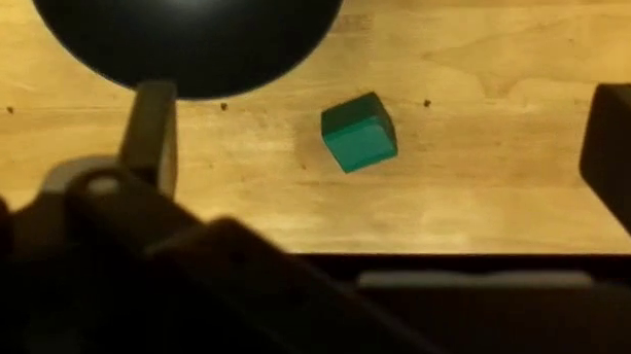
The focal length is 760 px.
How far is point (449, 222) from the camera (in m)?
0.649
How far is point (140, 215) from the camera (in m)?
0.107
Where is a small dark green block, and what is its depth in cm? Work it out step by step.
Position in the image: (356, 121)
Edge pixels: (326, 145), (391, 121)
Size in pixels = sqrt((391 - 326)^2 + (145 - 121)^2) = 69 px
True size ≈ 5.1 cm
Distance from the camera = focal length * true size / size in pixels = 760 * 5.1 / 69 = 56.2 cm
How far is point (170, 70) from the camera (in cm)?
49.9
